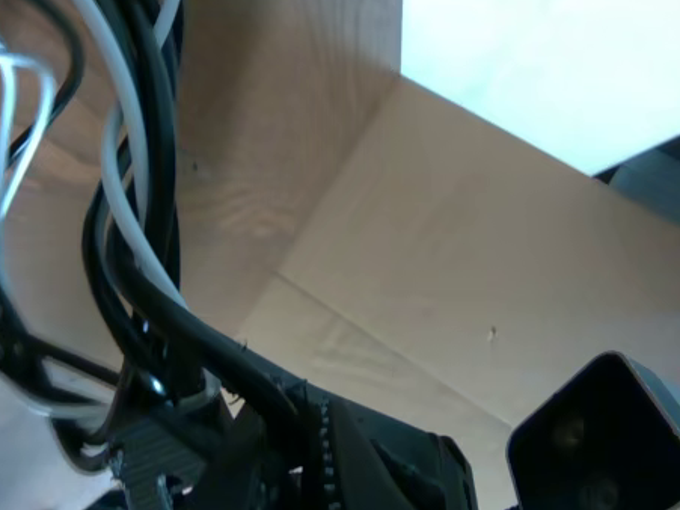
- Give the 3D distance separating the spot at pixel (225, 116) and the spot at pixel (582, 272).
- Roughly 67.6 centimetres in a straight line.
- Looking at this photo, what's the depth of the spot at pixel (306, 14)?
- Looks like 39.7 centimetres.
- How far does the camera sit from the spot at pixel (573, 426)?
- Approximately 12.3 centimetres.
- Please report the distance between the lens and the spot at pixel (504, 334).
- About 83.9 centimetres.
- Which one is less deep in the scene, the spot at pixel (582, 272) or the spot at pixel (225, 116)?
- The spot at pixel (225, 116) is in front.
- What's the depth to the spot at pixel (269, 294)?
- 87.7 centimetres or so.
